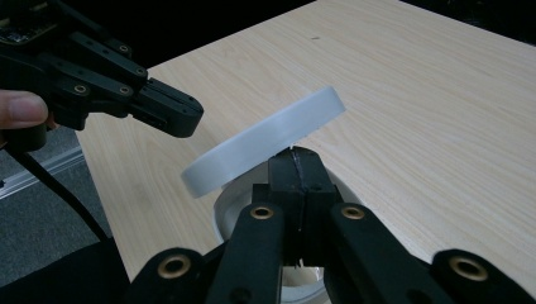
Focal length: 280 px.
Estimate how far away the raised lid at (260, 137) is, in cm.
9.3
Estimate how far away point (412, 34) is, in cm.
44.5
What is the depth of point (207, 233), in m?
0.249
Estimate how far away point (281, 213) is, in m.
0.072
